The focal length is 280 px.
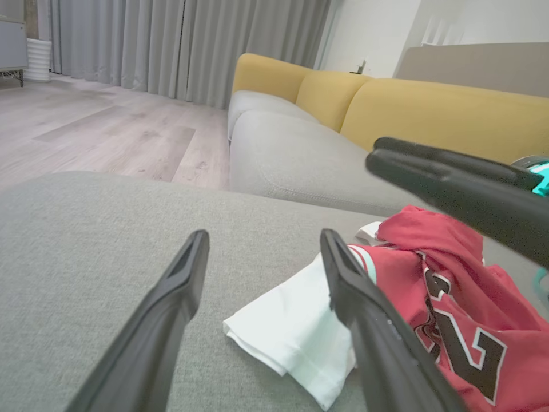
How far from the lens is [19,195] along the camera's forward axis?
0.306m

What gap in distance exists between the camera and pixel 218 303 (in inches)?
8.57

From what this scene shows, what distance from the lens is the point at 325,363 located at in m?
0.182

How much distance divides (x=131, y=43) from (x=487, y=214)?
382.3 cm

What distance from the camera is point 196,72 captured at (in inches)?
129.20

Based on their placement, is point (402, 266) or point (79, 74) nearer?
point (402, 266)

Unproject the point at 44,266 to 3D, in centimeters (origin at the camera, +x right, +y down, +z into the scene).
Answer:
(-18.6, 4.9, 21.2)

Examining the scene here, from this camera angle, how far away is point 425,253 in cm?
24.5

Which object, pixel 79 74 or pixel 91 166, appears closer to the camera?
pixel 91 166

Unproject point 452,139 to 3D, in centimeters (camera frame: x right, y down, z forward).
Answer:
(54.5, -20.4, 87.3)

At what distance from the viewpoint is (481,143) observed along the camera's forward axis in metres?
0.776

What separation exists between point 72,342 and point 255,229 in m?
0.207

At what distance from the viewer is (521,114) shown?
701 millimetres

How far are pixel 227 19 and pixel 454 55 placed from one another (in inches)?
103.13

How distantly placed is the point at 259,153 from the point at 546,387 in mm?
726

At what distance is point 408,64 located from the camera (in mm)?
1682

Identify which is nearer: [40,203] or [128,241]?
[128,241]

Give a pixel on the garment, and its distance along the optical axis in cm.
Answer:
(446, 320), 20.3 cm
